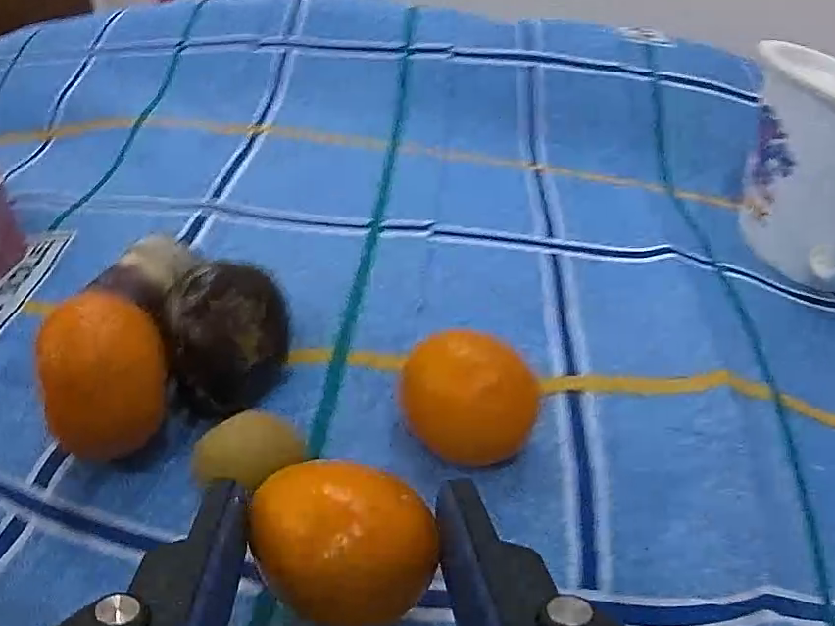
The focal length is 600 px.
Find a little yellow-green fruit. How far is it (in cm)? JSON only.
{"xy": [245, 450], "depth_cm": 14.6}
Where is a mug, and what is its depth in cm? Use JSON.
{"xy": [796, 211], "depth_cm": 20.5}
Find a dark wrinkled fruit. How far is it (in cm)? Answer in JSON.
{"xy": [229, 330], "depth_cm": 16.8}
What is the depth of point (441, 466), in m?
0.16
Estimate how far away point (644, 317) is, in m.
0.20
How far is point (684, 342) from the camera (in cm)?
18.3
